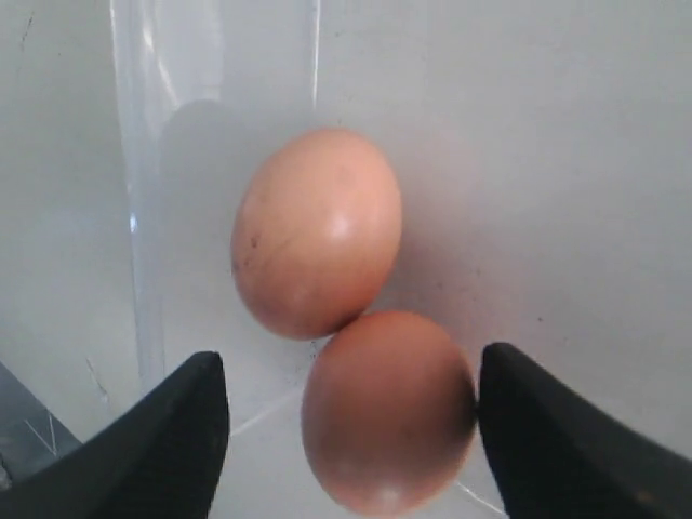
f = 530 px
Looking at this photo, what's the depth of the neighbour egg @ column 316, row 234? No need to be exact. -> ~118 mm.
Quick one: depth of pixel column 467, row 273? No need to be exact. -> ~146 mm.
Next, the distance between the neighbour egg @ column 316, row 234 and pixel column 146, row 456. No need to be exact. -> ~57 mm.
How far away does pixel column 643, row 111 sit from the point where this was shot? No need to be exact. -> ~111 mm.
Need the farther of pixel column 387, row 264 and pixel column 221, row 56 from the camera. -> Pixel column 221, row 56.
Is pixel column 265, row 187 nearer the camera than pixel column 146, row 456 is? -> No.
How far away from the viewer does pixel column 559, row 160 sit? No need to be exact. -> ~124 mm.
